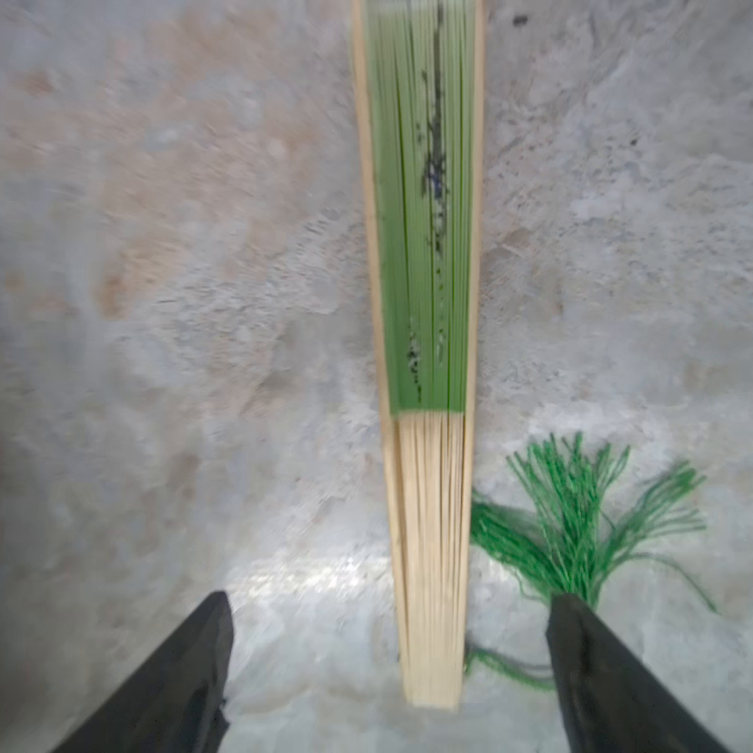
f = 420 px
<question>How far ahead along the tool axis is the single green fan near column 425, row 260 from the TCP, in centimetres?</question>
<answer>5.3</answer>
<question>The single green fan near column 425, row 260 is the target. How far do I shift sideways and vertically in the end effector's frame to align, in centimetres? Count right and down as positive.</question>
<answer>0.4, -6.3</answer>
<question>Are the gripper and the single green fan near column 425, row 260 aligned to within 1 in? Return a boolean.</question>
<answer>False</answer>
